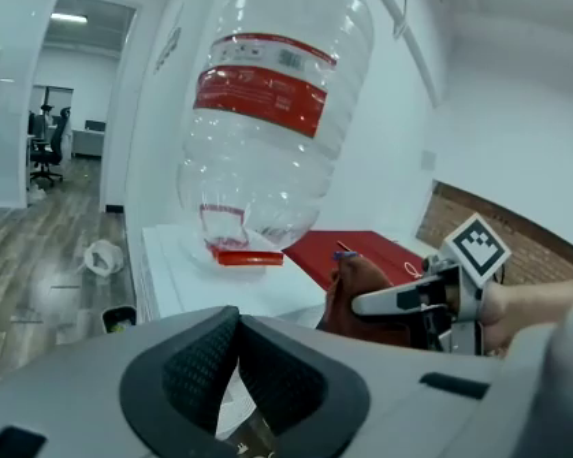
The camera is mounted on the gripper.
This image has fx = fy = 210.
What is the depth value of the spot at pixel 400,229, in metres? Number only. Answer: 2.06
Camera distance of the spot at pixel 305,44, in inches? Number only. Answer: 7
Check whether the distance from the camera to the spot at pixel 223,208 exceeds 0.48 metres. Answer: No
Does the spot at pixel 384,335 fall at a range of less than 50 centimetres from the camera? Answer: Yes
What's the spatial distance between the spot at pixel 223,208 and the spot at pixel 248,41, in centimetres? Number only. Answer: 20
